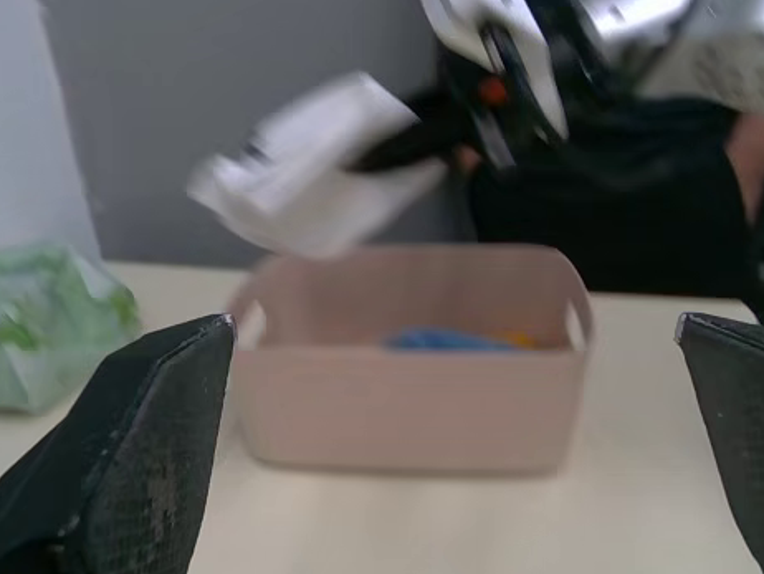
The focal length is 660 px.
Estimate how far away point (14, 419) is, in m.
0.514
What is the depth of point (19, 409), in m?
0.505
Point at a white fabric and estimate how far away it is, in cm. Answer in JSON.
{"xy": [286, 196], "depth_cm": 32.5}
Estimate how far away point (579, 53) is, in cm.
32.1
